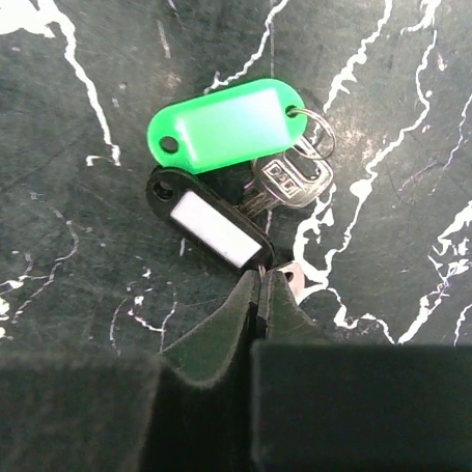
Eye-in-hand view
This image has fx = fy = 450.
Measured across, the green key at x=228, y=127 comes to 2.1 centimeters.
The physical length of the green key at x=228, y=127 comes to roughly 4.8 centimeters.
